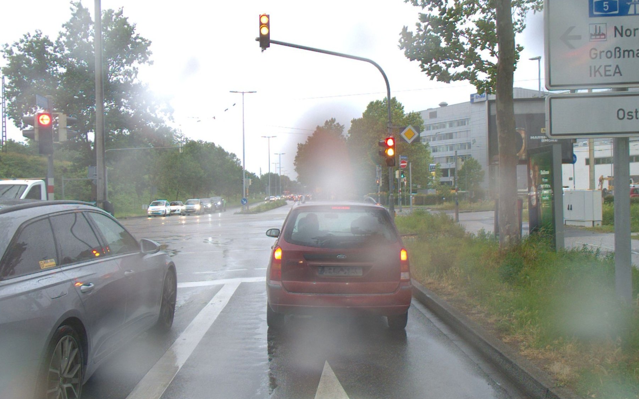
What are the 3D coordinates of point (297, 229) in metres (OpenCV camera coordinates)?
(-0.24, 0.30, 6.12)

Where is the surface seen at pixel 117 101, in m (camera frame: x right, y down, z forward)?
(-20.73, -9.62, 58.91)

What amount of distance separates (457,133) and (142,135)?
185 feet

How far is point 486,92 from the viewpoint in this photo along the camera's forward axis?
7048 mm

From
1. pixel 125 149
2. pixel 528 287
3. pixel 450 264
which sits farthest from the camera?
pixel 125 149

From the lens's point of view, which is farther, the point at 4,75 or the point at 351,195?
the point at 4,75

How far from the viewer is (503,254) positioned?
1044 centimetres

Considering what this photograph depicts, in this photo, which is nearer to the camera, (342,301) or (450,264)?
(342,301)

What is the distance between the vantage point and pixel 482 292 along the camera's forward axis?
8.06 metres

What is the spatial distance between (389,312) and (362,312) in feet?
0.94

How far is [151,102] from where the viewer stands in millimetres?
63609

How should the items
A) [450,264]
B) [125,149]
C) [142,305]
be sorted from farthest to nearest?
[125,149] > [450,264] > [142,305]

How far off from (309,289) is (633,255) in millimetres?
9889

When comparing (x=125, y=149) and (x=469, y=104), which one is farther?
(x=125, y=149)

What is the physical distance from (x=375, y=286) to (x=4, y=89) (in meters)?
67.5

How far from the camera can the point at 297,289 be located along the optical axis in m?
6.05

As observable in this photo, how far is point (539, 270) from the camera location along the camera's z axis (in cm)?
949

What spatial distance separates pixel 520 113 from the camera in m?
7.02

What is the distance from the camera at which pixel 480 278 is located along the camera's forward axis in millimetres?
8919

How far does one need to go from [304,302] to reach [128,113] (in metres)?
61.5

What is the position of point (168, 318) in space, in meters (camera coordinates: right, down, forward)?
(-1.70, 1.28, 6.46)

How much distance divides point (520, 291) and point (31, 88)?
60.8 m

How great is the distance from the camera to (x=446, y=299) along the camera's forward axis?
26.0ft
